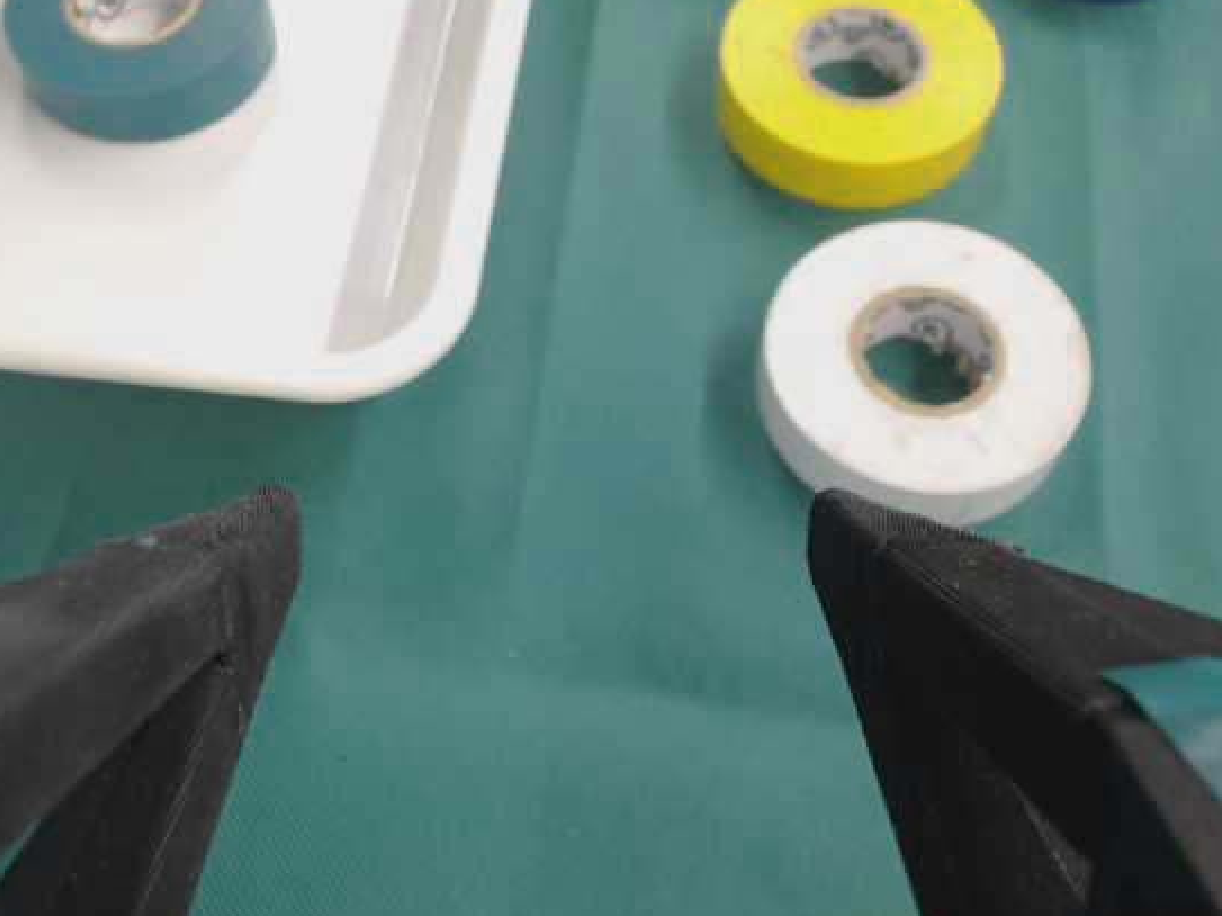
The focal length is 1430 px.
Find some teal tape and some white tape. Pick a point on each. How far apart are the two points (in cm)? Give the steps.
Teal tape: at (140, 39), depth ≈ 38.7 cm
White tape: at (950, 286), depth ≈ 35.2 cm
Difference in the image plane ≈ 22.2 cm
Depth difference = 38.7 - 35.2 = 3.5 cm
Distance = sqrt(difference in the image plane^2 + depth difference^2) = sqrt(22.2^2 + 3.5^2) = 22.5 cm
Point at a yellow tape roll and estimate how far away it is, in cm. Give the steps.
Location: (836, 149)
Edges: (721, 82), (1002, 82)
Size in pixels = 1002 - 721 = 281 px
Actual size ≈ 7.5 cm
Distance from the camera = focal length * actual size / size in pixels = 1430 * 7.5 / 281 = 38.2 cm
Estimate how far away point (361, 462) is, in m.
0.35
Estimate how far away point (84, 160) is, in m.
0.39
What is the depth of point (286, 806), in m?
0.31
